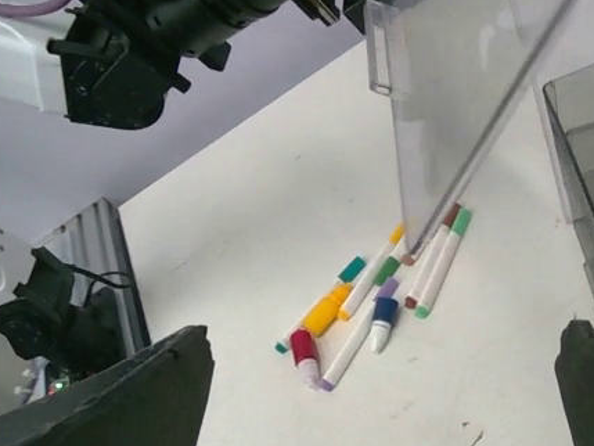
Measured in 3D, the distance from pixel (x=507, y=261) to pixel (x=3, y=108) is 66.8 centimeters.
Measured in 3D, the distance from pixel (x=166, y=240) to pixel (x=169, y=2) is 45.5 centimeters.
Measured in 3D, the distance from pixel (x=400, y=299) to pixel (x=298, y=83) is 47.8 centimeters.
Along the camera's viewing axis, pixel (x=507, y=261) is 52.2 centimeters out.
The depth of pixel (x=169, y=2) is 38.4 centimeters.
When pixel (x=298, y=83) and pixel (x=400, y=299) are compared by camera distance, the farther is pixel (x=298, y=83).
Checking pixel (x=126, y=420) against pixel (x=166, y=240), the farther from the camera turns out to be pixel (x=166, y=240).
